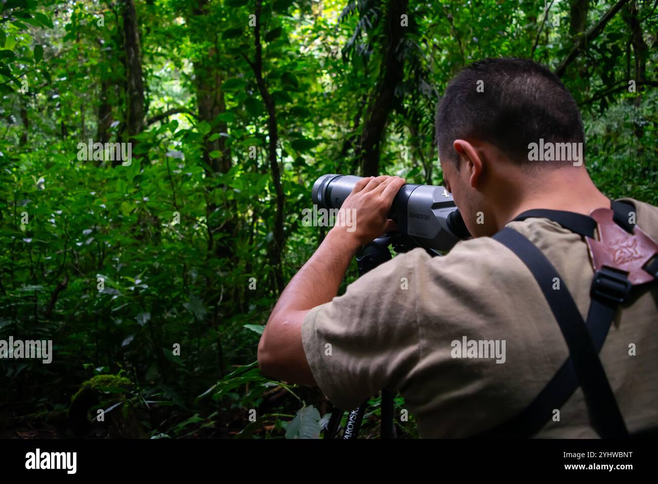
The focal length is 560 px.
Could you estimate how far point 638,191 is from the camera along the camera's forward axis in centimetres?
420

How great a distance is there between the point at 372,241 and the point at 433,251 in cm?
16

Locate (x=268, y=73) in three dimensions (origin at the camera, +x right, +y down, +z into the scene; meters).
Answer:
(-0.36, -0.98, 3.28)

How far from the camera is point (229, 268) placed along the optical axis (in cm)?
369

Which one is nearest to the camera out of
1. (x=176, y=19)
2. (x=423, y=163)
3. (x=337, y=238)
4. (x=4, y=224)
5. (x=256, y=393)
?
(x=337, y=238)

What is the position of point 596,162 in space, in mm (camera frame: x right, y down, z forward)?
(2760, -817, 5789)

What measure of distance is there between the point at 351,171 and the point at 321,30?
2.15 m

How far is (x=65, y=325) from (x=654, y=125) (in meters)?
5.30

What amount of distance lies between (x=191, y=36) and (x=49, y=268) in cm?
207

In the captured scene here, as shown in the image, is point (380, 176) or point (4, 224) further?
point (4, 224)

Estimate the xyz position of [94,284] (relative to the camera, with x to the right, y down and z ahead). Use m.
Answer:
(-1.21, 0.22, 2.90)

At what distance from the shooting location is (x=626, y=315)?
87 cm

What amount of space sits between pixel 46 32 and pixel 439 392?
10648mm

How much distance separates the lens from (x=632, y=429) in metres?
0.86

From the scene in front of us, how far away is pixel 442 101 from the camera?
50.8 inches

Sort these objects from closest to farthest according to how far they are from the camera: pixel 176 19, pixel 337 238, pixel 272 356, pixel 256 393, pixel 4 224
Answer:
pixel 272 356, pixel 337 238, pixel 256 393, pixel 4 224, pixel 176 19

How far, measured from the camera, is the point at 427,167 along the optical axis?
14.8 feet

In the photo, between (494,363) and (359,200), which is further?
(359,200)

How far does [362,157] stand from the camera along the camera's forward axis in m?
3.38

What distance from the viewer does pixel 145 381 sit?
279 cm

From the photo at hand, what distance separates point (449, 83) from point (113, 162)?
4.23 meters

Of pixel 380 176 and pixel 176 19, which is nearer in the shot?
pixel 380 176

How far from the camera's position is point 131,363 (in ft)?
9.86
